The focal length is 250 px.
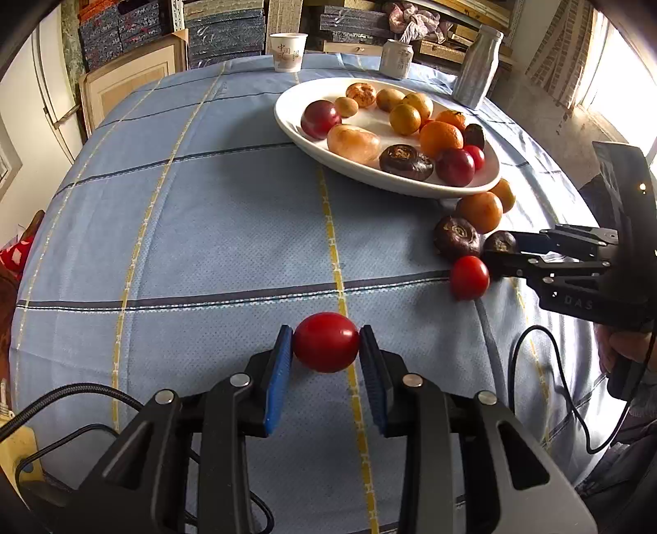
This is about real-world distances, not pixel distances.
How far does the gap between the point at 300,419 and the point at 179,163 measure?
0.833 ft

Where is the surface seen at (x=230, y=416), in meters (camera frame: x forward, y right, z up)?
(0.060, -0.027, -0.041)

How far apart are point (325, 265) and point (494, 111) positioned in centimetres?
58.6

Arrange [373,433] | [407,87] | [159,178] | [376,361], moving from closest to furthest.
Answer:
[376,361] < [373,433] < [159,178] < [407,87]

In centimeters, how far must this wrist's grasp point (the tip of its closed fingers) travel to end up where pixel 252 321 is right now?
4.7

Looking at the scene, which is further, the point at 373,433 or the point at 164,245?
the point at 164,245

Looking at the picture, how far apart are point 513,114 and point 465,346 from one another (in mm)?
1824

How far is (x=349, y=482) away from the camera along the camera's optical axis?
0.103 m

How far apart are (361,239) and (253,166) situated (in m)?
0.123

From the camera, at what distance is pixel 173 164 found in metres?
0.212

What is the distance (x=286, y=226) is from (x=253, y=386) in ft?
0.425

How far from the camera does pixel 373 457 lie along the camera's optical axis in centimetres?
11.2

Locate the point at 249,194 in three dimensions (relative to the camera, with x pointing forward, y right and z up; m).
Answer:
(0.197, -0.063, 0.064)

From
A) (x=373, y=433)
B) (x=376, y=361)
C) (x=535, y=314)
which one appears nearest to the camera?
(x=376, y=361)

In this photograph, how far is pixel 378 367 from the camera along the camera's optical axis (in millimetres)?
86

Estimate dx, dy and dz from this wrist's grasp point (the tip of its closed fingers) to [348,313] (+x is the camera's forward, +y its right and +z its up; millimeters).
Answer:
(24, 14, 8)

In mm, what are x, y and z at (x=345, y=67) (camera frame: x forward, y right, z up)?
(421, 45, 447)

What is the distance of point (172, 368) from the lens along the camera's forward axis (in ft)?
0.411

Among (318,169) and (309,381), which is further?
(318,169)

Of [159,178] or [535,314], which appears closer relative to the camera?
[535,314]

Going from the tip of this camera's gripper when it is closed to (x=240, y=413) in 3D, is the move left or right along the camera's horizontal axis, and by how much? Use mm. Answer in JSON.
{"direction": "left", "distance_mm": 26}

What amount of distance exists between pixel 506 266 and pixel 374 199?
0.398 feet

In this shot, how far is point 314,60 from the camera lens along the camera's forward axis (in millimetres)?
422

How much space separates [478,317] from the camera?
0.160 meters

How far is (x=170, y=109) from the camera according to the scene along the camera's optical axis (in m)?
0.284

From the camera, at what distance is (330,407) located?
4.94 inches

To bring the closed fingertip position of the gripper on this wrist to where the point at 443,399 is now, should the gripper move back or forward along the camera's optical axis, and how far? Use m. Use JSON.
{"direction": "back", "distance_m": 0.065}
